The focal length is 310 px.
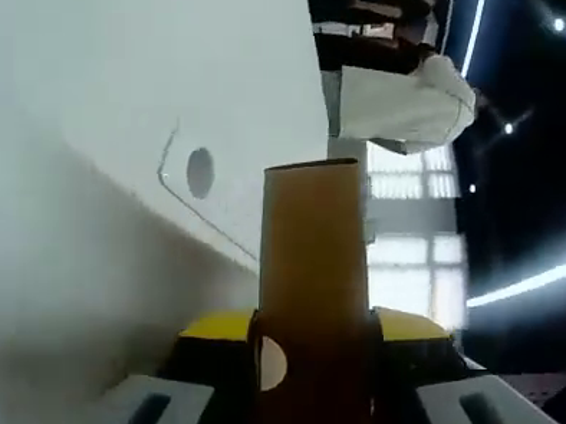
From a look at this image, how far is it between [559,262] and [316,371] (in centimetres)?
368.7

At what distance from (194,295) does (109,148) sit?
13.6cm

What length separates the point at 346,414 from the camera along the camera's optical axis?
83 mm

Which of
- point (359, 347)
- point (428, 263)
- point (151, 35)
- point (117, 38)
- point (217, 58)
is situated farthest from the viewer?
point (428, 263)

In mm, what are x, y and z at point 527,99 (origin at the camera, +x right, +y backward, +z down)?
(2904, -2551, -1261)

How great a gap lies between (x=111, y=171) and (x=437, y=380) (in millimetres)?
168

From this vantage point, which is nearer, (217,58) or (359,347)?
(359,347)

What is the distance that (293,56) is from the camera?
51.7 cm

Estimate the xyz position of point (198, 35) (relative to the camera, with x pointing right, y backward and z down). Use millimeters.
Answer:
(-72, -210, -141)

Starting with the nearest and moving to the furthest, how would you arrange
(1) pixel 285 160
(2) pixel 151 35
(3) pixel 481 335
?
(2) pixel 151 35 → (1) pixel 285 160 → (3) pixel 481 335

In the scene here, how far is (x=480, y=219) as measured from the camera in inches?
159.85

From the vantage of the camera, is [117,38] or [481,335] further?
[481,335]

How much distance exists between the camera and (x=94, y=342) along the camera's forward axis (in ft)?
0.420

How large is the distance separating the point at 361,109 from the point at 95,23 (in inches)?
49.78

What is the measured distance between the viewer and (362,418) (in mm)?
81

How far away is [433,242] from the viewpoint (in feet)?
15.236

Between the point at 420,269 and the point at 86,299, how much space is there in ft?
16.714

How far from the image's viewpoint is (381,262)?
4.717 metres

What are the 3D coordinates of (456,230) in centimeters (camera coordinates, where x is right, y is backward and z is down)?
(294.7, -461.0, 38.5)

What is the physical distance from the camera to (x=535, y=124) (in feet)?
8.291

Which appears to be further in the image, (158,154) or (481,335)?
(481,335)

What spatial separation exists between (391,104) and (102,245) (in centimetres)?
131.4

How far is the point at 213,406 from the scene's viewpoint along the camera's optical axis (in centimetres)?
6.1
